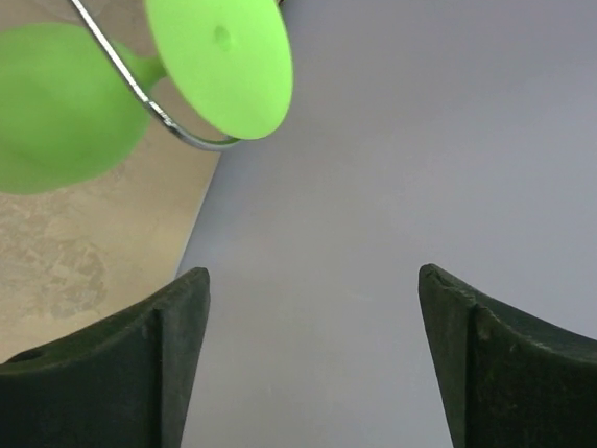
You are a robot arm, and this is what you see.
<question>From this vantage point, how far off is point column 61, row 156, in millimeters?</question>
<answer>191 millimeters</answer>
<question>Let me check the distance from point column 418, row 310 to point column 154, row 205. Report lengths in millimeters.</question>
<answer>327 millimeters</answer>
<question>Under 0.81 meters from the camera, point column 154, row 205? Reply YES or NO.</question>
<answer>YES</answer>
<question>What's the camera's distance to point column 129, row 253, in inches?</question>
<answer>19.0 inches</answer>
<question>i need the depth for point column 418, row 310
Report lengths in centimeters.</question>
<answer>36.2 centimeters</answer>
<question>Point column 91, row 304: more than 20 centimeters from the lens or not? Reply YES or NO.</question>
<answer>YES</answer>
